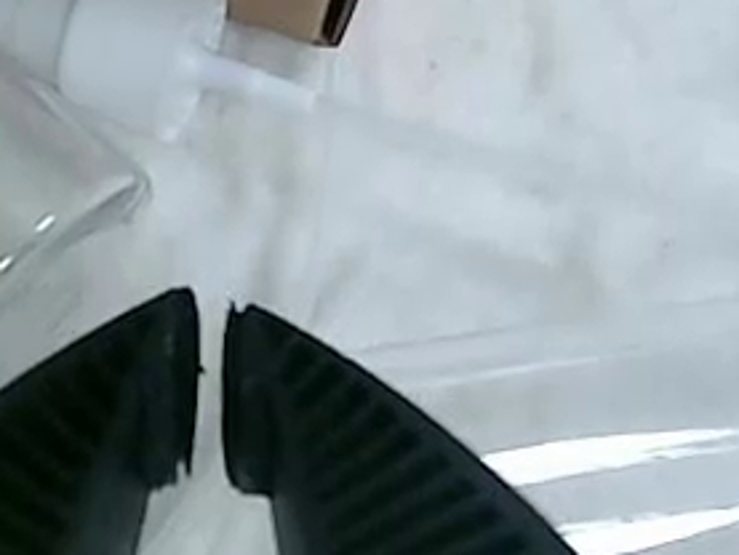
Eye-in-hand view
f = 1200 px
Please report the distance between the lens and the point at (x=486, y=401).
roughly 19.3 centimetres
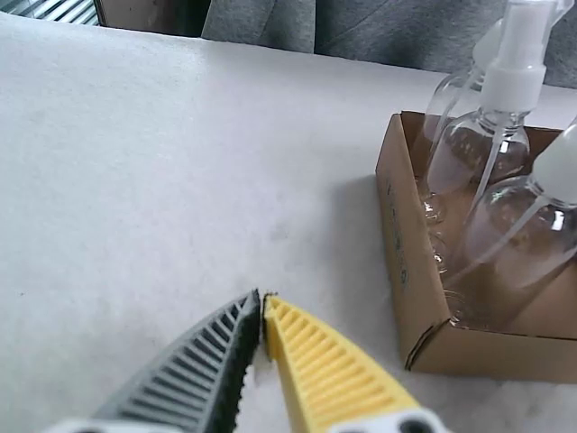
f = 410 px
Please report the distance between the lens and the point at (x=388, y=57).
roughly 43.5 centimetres
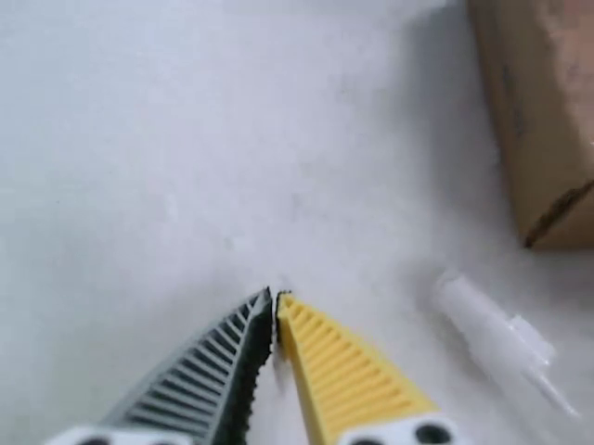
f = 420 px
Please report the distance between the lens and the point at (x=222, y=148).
roughly 20.3 centimetres
